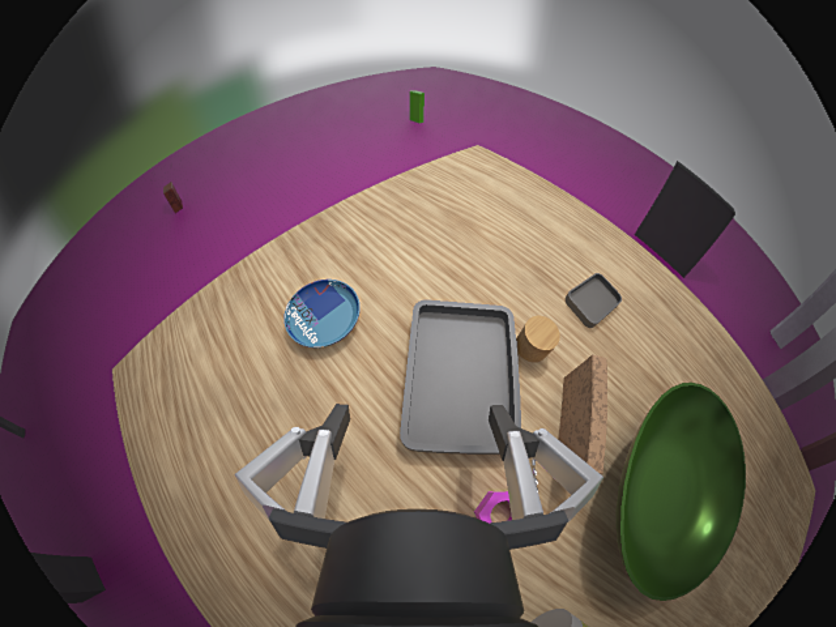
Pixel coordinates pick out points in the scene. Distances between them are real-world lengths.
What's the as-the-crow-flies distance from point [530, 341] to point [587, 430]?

8 centimetres

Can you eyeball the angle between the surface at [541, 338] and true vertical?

90°

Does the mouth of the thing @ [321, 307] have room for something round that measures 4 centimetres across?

yes

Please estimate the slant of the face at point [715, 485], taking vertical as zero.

51°

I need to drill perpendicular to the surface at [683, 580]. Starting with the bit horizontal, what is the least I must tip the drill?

32°

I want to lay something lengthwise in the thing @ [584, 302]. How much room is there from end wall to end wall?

7 centimetres

